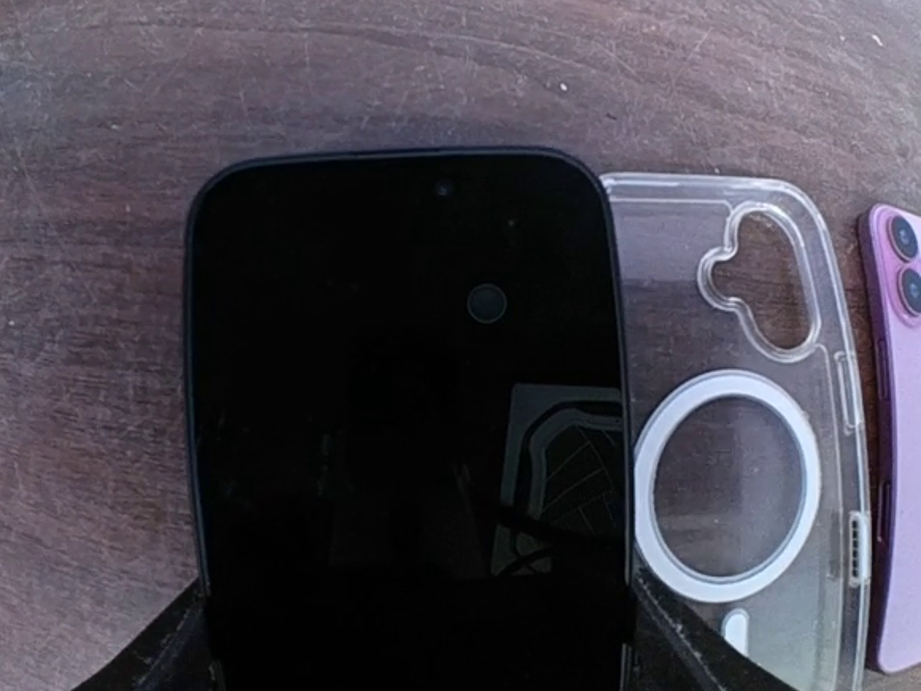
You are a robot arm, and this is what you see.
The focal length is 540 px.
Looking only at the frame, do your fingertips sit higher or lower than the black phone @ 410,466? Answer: lower
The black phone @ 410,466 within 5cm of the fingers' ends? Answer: yes
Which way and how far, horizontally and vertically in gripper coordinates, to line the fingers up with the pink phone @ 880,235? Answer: right: 141mm; up: 61mm
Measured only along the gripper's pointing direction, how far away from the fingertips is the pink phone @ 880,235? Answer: 61mm
